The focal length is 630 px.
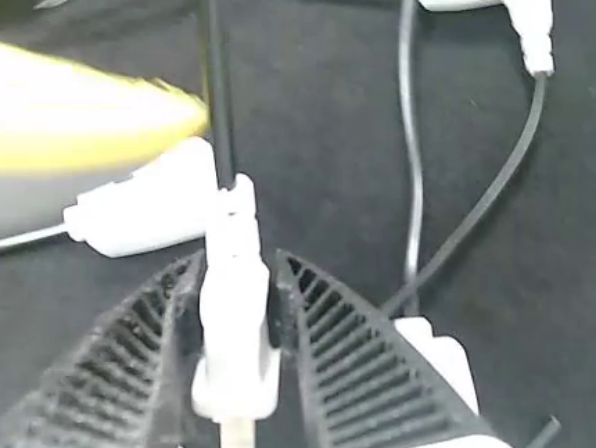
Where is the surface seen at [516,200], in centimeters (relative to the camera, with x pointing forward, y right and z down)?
(23.6, 8.1, -0.9)

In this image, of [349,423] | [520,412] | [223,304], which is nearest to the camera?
[349,423]

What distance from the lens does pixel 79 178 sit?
103mm

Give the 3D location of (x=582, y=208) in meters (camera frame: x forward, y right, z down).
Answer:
(0.236, 0.105, -0.006)

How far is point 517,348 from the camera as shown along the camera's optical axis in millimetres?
222

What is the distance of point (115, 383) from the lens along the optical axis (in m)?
0.093

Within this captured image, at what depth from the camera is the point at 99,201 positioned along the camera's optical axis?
218 millimetres

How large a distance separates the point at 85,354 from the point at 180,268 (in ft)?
0.103

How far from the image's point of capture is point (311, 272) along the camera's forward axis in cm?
12.5

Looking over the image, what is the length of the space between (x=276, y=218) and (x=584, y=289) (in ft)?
0.368

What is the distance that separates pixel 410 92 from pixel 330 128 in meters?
0.034

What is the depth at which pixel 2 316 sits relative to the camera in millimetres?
223

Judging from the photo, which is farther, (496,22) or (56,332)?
(496,22)

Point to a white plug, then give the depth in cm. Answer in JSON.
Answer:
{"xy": [232, 344], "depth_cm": 11.8}

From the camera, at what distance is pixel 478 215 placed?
234mm

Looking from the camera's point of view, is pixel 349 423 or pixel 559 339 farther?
pixel 559 339

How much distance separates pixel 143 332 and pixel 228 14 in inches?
7.26

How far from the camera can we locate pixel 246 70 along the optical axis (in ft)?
0.819
